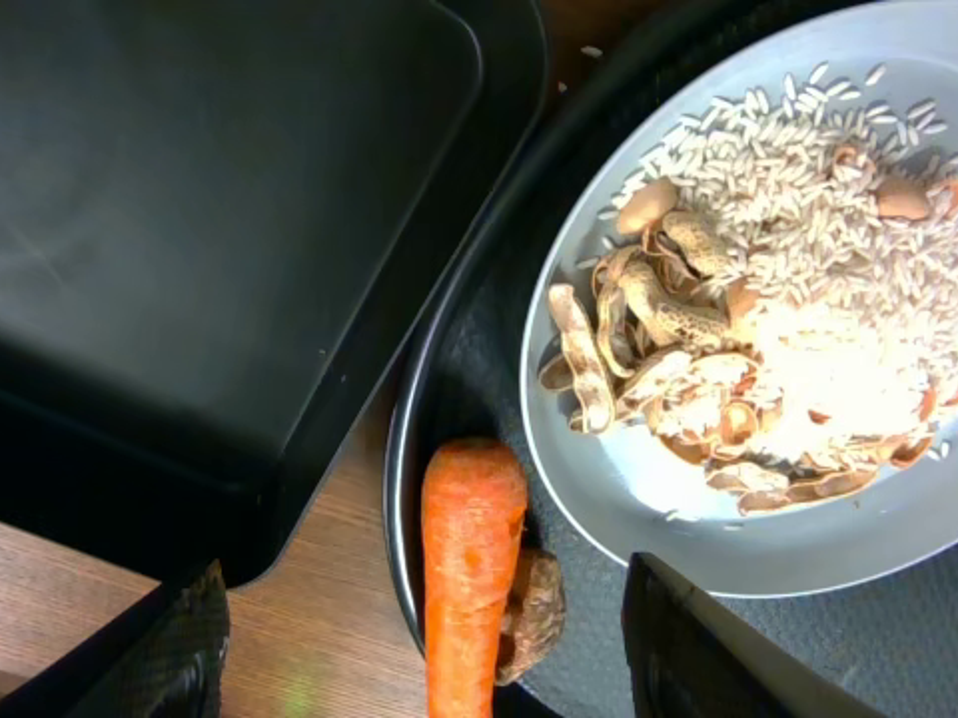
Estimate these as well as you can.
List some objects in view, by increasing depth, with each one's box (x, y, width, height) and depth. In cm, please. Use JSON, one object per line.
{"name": "orange carrot", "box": [421, 439, 106, 279], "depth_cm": 19.4}
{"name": "brown ginger root", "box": [497, 548, 70, 138], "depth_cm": 21.7}

